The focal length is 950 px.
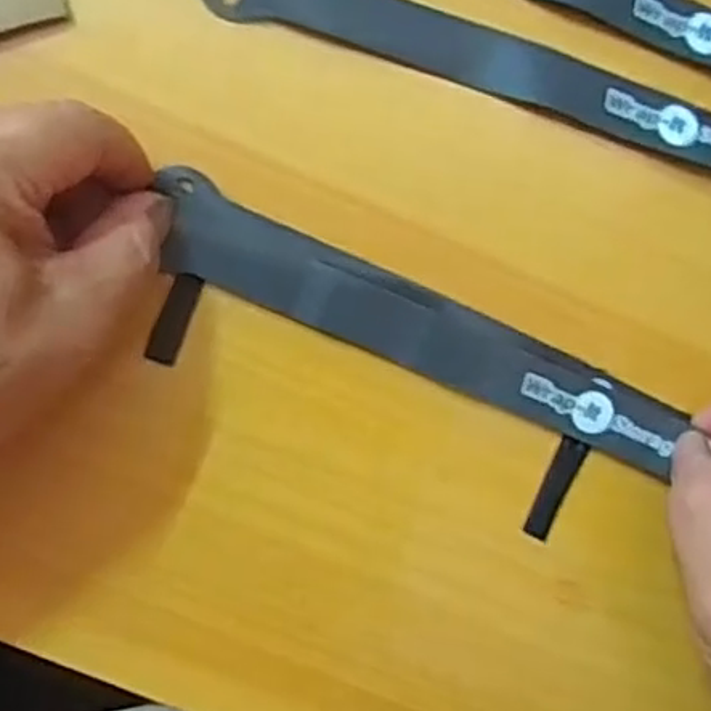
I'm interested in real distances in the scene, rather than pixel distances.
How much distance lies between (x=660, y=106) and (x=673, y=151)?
15 millimetres

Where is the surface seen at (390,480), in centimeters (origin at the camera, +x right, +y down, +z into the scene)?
(1.1, 4.0, 30.6)

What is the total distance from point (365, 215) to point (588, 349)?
0.273ft

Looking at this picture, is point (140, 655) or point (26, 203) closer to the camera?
point (26, 203)

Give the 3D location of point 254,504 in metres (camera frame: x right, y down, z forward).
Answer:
(-0.032, 0.047, 0.303)

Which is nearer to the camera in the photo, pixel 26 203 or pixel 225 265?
pixel 26 203

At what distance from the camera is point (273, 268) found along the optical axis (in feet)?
0.971

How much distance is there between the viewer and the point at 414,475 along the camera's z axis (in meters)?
0.306

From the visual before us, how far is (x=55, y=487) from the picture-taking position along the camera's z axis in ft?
0.972

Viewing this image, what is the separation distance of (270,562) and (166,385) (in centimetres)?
6.6

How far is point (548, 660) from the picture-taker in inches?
12.42

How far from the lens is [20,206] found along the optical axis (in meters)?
0.227

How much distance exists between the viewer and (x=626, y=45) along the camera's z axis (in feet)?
0.972

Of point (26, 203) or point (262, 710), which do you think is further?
point (262, 710)

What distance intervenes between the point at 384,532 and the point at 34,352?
12.9 centimetres

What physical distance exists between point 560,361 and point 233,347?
10.4cm

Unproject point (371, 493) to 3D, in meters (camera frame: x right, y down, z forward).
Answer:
(0.005, 0.044, 0.306)

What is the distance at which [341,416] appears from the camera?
0.994 ft

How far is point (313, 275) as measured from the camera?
0.974ft

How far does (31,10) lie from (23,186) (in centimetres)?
8.5

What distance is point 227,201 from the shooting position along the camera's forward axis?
0.293 m
